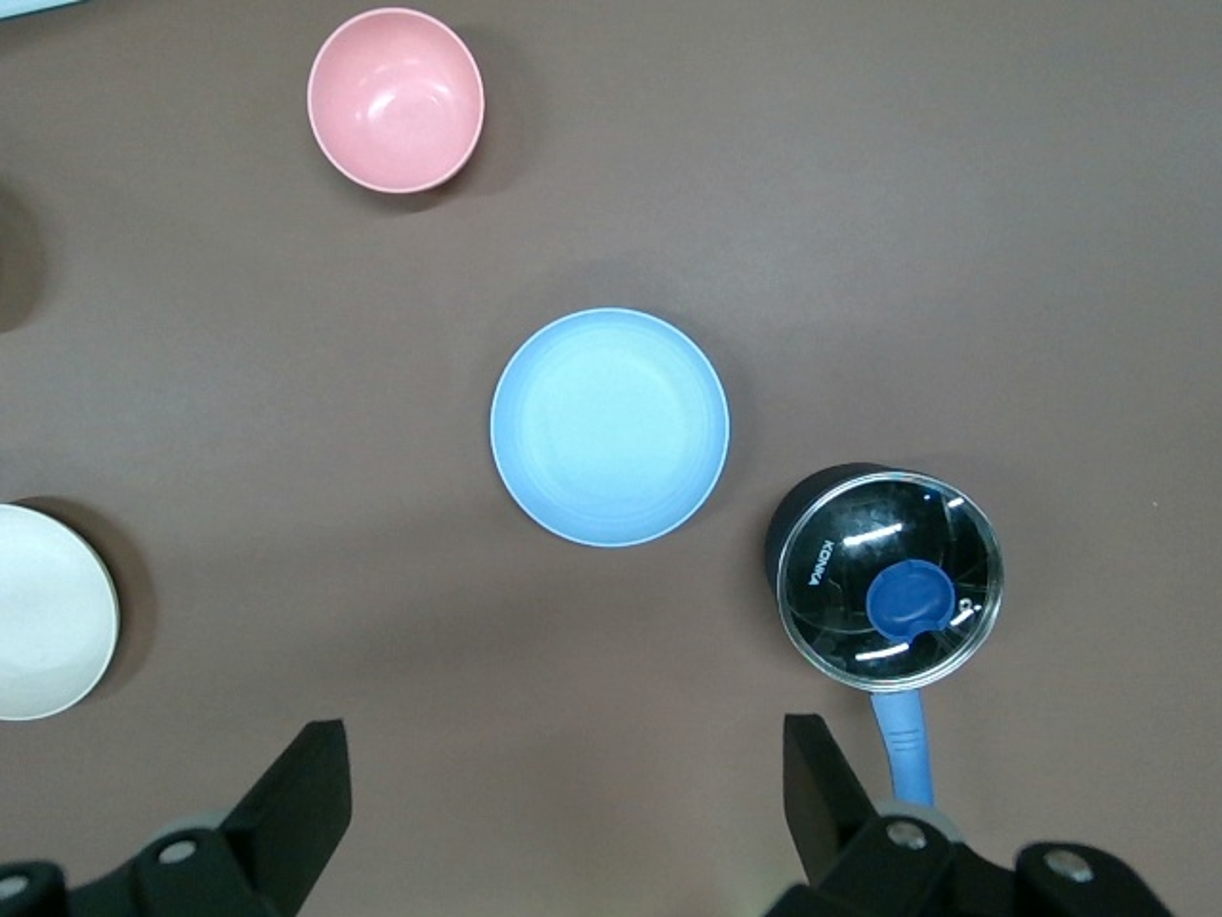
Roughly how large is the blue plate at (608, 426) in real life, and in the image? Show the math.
Physical size: about 20.1 cm
Opposite edges: (489, 427), (730, 427)
Size in the image = 730 - 489 = 241 px
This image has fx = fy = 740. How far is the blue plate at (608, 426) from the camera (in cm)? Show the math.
Depth = focal length * physical size / size in the image = 740 * 20.1 / 241 = 61.7 cm
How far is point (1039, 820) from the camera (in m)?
0.67
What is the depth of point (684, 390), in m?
0.63
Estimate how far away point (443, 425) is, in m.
0.65
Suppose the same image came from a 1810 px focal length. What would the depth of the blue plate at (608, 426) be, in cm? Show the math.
Depth = focal length * physical size / size in the image = 1810 * 20.1 / 241 = 151.0 cm
